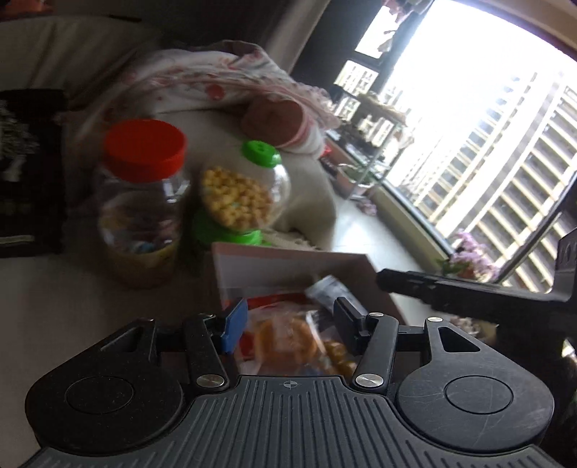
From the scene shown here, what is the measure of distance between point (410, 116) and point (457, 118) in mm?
461

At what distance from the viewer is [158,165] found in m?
0.156

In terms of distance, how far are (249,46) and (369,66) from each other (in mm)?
2473

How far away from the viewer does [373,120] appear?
7.268 feet

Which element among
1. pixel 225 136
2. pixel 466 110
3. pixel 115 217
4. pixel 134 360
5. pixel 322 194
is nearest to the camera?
pixel 134 360

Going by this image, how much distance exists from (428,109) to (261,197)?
2.496 metres

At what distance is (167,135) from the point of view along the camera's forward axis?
6.88 inches

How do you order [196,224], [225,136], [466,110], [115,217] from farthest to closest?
[466,110]
[225,136]
[196,224]
[115,217]

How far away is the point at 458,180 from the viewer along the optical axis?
6.603 feet

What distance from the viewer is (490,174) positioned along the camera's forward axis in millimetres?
1800

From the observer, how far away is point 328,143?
2.715 meters

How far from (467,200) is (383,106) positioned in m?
1.090

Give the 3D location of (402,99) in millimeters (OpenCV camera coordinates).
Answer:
(1083, -1328, 2174)

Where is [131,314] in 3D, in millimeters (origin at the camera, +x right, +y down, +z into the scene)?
(-146, 71, 212)

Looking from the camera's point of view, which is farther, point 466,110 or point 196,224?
point 466,110

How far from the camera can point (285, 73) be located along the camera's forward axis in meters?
0.419

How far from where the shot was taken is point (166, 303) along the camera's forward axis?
0.240 meters

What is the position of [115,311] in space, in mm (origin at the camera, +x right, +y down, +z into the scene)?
(-160, 67, 205)

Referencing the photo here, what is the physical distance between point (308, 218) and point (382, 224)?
1.929m

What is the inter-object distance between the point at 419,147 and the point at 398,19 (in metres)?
1.219

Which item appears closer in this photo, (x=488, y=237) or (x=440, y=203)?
(x=488, y=237)

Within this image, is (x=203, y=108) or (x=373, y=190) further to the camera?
(x=373, y=190)

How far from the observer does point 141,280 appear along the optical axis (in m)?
0.226
